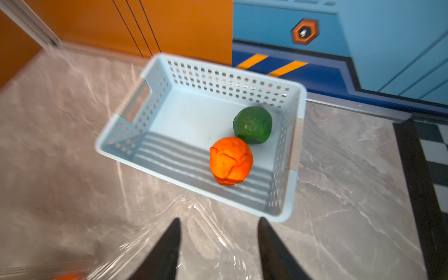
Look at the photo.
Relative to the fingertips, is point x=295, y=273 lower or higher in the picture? lower
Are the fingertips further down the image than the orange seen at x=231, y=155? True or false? true
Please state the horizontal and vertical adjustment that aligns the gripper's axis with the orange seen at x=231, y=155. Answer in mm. right 15 mm; down 39 mm
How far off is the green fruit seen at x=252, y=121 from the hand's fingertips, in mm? ~198 mm
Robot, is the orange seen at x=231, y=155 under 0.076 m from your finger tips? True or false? false
